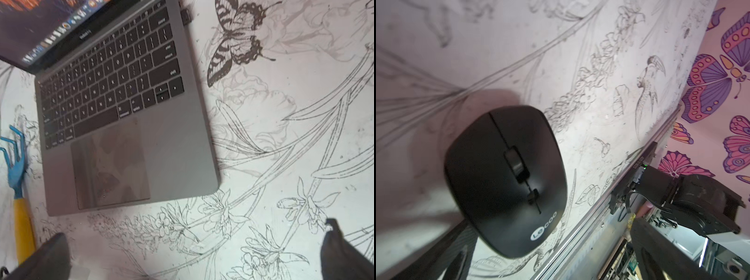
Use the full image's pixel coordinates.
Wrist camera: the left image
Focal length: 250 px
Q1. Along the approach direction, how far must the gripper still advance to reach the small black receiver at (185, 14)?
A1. Roughly 21.1 centimetres ahead of the tips.

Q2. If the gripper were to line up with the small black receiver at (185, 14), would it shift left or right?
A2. From what I can see, left.

